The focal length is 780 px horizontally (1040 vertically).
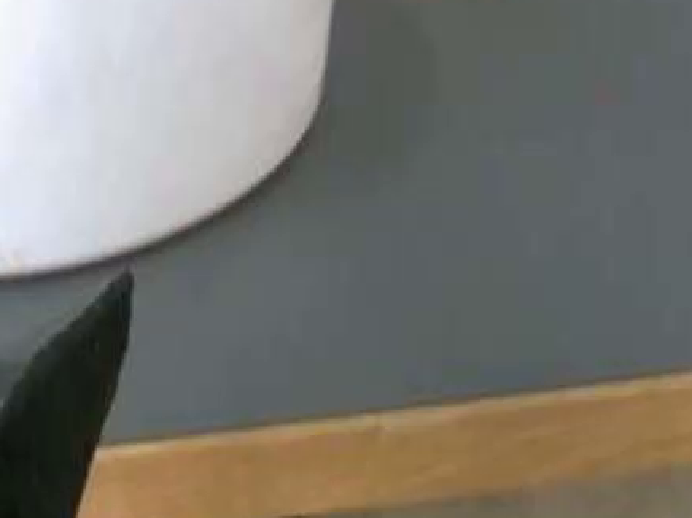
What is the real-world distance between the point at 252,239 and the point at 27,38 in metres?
0.079

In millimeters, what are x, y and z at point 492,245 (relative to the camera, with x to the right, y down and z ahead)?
(44, -3, 235)

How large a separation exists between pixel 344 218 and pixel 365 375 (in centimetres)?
5.8

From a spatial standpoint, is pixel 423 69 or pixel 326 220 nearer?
pixel 326 220

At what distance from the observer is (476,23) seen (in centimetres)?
35.1

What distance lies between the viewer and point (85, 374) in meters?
0.112

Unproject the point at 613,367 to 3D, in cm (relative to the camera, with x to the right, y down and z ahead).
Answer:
(6.9, 2.1, 19.9)

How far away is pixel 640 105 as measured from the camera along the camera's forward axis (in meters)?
0.296

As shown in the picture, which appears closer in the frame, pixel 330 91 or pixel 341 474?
pixel 341 474

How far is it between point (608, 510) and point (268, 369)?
3.583 feet

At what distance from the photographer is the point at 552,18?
353 mm

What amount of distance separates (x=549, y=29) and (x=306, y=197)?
0.150m

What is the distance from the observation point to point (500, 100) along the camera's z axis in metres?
0.299

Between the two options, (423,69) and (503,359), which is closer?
(503,359)

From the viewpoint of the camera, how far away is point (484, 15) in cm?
35.7

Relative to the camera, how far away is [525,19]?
353mm

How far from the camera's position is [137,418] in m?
0.191

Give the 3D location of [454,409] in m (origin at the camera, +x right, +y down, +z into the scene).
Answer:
(0.027, 0.028, 0.192)

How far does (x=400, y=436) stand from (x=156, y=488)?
6.2 centimetres

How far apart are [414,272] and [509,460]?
5.0 cm

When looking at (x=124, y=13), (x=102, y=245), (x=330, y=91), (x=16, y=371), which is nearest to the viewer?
(x=16, y=371)

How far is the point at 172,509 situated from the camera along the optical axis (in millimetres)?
196

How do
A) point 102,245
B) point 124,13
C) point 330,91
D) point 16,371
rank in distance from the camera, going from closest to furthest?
point 16,371 → point 124,13 → point 102,245 → point 330,91
